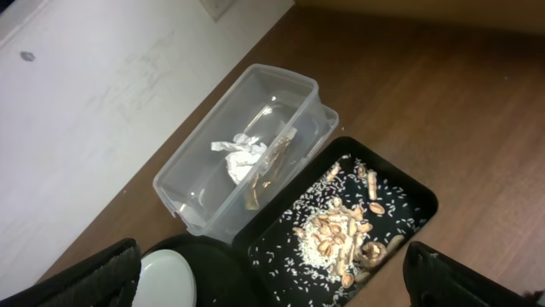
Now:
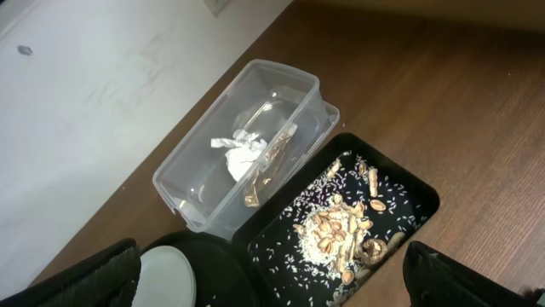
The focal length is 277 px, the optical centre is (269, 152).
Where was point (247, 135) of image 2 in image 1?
[247, 138]
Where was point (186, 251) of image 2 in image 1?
[186, 254]
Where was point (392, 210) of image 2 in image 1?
[391, 213]
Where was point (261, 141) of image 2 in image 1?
[261, 144]
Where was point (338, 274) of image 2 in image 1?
[338, 277]
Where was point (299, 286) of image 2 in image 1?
[299, 289]
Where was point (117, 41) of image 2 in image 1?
[118, 46]
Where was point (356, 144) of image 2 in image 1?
[355, 147]
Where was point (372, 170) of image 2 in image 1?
[371, 174]
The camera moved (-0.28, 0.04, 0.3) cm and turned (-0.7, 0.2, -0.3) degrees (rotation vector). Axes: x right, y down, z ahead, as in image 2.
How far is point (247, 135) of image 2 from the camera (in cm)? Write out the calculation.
Same point in image 1: (247, 138)
Lens distortion: small
With the camera's turn undone = (247, 138) rotated by (0.7, -0.2, 0.3) degrees = (246, 134)
Parallax in x = 246 - 247 = -1 px, too small to triangulate
Estimated depth ≈ 54.7 cm
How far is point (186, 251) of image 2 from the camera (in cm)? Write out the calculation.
Same point in image 1: (186, 254)
Lens distortion: small
With the camera's turn undone = (186, 254) rotated by (0.7, -0.2, 0.3) degrees = (185, 250)
Parallax in x = 185 - 186 = -1 px, too small to triangulate
Estimated depth ≈ 52.1 cm
